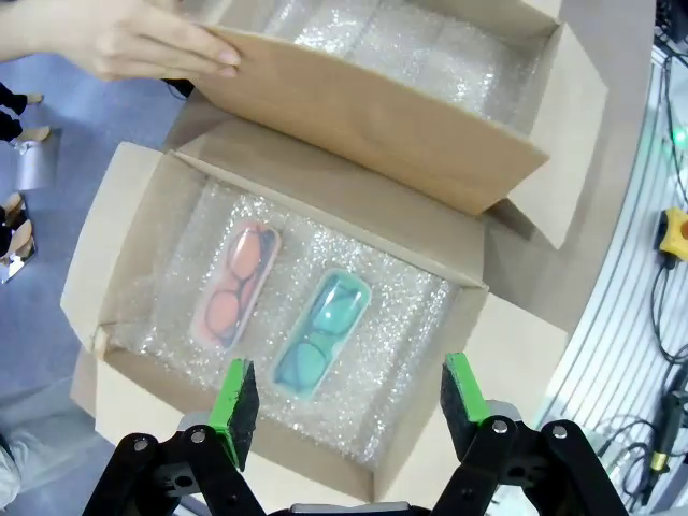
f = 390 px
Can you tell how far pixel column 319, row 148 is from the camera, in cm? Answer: 44.3 centimeters
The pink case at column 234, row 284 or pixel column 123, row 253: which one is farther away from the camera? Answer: The pink case at column 234, row 284
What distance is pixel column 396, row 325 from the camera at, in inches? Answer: 17.4 inches
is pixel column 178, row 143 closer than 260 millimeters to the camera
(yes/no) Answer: No
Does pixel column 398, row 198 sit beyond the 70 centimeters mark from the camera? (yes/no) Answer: No
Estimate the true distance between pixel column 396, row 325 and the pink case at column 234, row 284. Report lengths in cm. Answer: 20.1 centimeters
